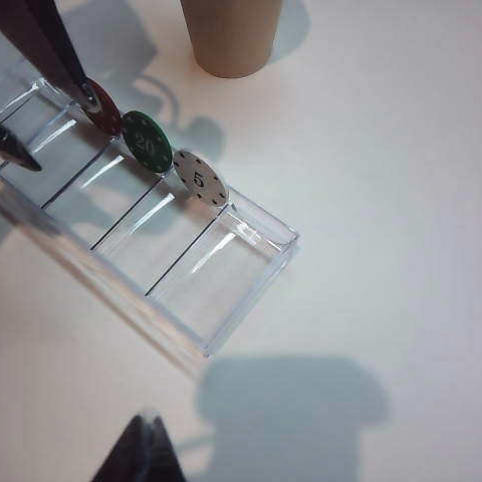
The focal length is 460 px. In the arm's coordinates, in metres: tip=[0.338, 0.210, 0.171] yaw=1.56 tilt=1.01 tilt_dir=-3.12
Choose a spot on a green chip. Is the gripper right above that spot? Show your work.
Green chip: at (147, 141)
Where the gripper would land: (190, 445)
Offset right in the picture: about -0.025 m
Offset up in the picture: about 0.155 m
Picture right, in the arm's axes = (cos(yaw), sin(yaw)) = (cos(1.56), sin(1.56)) = (0.011, 1.000)
Picture up, in the arm's axes = (-sin(yaw), cos(yaw)) = (-1.000, 0.011)
Move = offset right * picture right + offset up * picture up = -0.025 * (0.011, 1.000) + 0.155 * (-1.000, 0.011) = (-0.155, -0.023) m
Target = tip + move = (0.338, 0.210) + (-0.155, -0.023) = (0.183, 0.187) m
Distance to move = sqrt((-0.155)^2 + (-0.023)^2) = 0.157 m
Lined up (within 0.02 m)? 0.157 >= 0.02, so no
